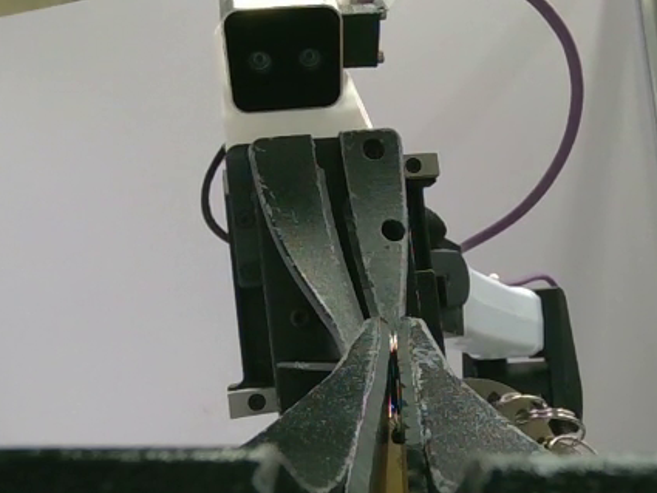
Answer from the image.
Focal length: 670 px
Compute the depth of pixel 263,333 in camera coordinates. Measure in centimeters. 25.0 centimeters.
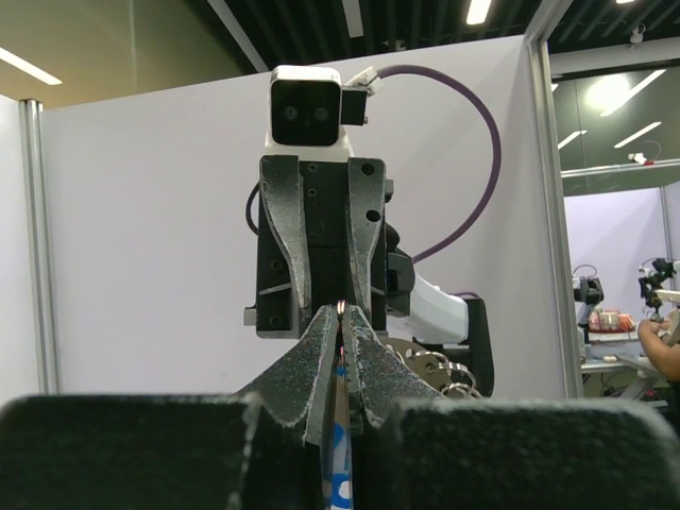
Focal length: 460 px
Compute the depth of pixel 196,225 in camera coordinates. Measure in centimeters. 91.7 centimeters.
